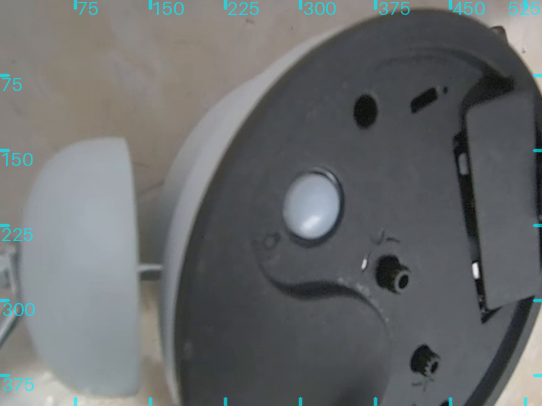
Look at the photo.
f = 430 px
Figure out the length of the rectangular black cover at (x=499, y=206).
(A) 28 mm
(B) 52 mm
B

